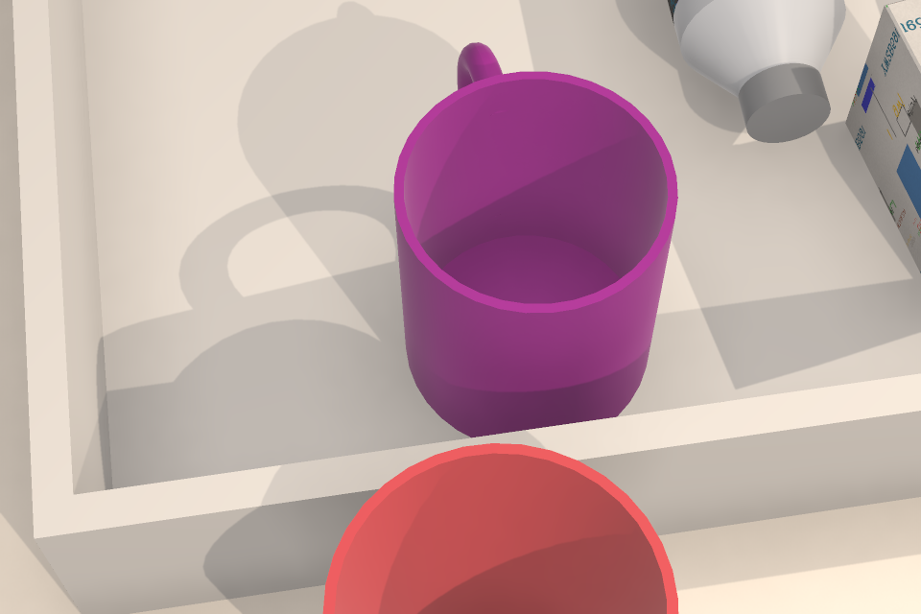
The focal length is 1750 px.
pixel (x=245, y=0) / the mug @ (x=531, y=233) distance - 154 mm
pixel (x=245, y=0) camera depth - 680 mm
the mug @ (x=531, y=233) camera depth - 624 mm
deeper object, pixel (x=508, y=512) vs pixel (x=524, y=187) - Pixel (x=524, y=187)
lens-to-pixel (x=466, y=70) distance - 578 mm
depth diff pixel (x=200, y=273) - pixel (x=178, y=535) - 108 mm
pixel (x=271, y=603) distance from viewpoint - 569 mm
